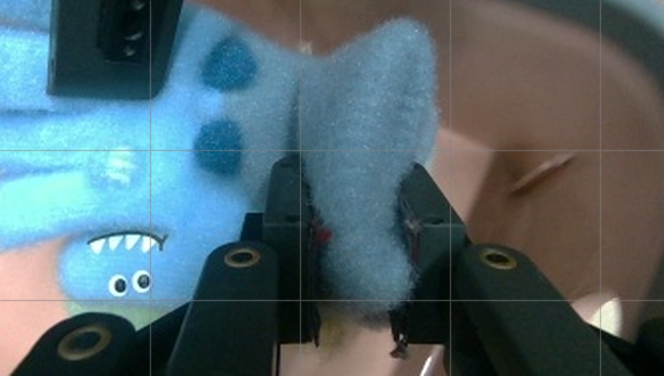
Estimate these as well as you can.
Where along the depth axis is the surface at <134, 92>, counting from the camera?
102mm
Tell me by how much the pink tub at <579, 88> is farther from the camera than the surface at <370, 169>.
30mm
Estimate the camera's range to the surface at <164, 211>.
108mm
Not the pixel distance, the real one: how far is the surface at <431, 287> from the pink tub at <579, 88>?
71mm
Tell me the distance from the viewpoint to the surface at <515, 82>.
127mm
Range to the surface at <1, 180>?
106mm
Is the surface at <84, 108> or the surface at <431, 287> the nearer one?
The surface at <431, 287>
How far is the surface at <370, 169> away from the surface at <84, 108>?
74mm
